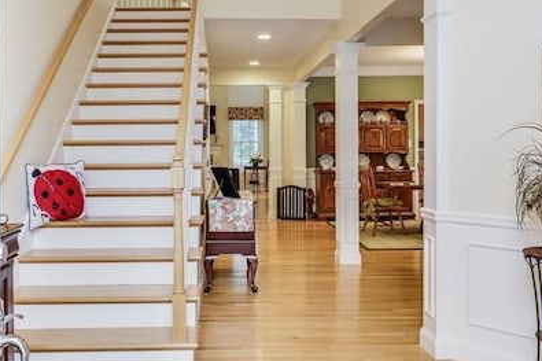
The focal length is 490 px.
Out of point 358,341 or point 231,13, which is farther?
point 231,13

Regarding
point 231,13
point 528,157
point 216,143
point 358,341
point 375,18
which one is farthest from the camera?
point 216,143

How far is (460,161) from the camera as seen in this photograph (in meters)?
3.10

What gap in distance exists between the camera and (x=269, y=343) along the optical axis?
3.26 meters

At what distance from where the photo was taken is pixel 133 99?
4.55m

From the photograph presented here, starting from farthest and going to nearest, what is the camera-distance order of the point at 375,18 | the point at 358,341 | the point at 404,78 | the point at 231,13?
the point at 404,78 → the point at 231,13 → the point at 375,18 → the point at 358,341

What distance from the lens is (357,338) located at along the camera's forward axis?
342cm

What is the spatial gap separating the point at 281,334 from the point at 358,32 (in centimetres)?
286

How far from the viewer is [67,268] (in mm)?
3096

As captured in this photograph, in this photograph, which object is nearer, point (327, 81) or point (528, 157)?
point (528, 157)

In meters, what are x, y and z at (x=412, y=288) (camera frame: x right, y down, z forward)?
(1.24, 0.95, 4.59)

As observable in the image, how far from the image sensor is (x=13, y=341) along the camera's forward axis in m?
0.90

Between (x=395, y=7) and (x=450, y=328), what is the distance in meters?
2.39

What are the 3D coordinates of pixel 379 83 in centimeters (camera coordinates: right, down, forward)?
(194, -177, 904)

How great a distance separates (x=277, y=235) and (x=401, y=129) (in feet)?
10.6

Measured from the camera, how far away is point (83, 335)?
2797mm

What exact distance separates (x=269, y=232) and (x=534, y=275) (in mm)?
4620

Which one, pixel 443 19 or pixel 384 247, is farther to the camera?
pixel 384 247

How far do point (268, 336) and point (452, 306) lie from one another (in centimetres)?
117

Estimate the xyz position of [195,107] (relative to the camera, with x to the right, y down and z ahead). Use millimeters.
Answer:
(-619, -595, 3962)

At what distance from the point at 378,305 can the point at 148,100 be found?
8.61 feet

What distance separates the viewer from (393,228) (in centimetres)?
772

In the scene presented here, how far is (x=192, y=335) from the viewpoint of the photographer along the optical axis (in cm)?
284
